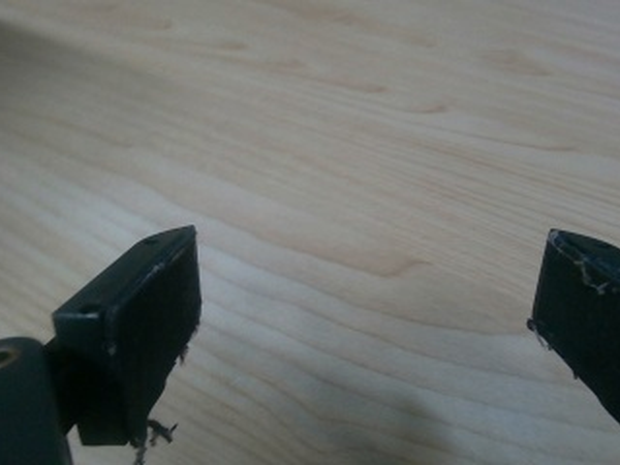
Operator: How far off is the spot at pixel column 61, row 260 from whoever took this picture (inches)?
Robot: 6.0 inches.
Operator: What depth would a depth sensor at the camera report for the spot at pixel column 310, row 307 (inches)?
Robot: 5.7 inches.
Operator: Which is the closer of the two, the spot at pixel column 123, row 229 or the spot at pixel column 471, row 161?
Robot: The spot at pixel column 123, row 229.
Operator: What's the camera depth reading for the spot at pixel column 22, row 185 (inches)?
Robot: 6.8 inches.
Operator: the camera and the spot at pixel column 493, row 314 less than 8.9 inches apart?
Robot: Yes.
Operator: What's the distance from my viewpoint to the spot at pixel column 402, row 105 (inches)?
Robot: 8.4 inches.
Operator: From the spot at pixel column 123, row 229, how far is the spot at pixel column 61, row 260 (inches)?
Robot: 0.9 inches.
